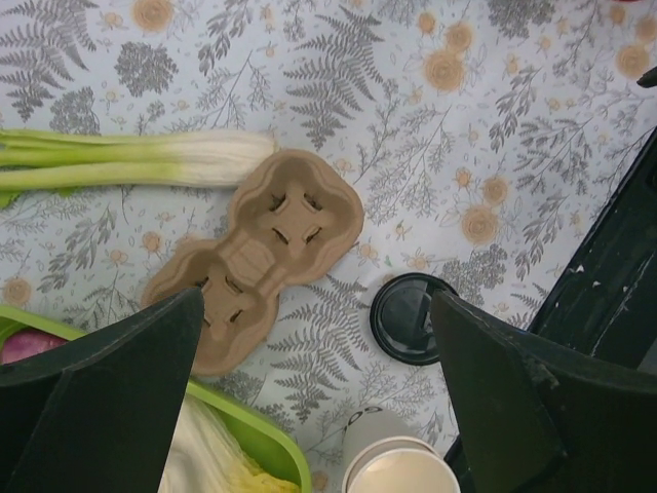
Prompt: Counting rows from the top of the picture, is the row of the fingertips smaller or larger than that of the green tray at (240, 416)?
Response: smaller

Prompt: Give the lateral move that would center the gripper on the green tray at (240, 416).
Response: left by 2.6 inches

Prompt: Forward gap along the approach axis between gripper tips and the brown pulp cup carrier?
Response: about 7.6 inches

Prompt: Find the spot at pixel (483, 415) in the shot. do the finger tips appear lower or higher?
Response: higher

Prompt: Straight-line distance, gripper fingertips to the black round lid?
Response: about 11.1 inches

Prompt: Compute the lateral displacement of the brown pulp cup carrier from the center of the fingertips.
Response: left by 0.9 inches

